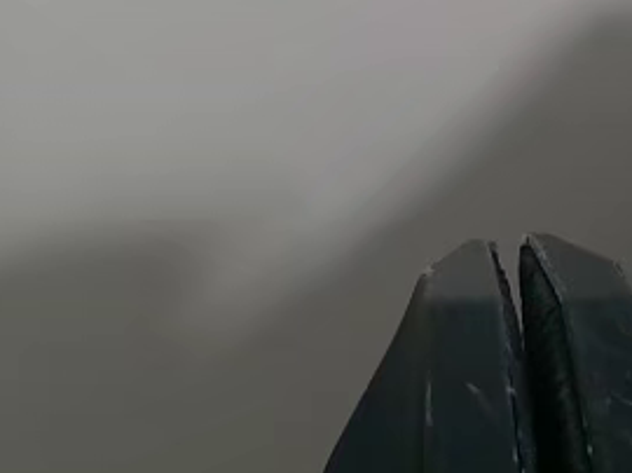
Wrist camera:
Tell me the distance between the camera and the surface at 359,263. Round it.
Answer: Around 15 centimeters.
Tell me the distance between the camera and the surface at 209,186. Round it.
Answer: Around 15 centimeters.
Tell me the distance between the camera and the surface at 483,319. Round it.
Answer: Around 8 centimeters.
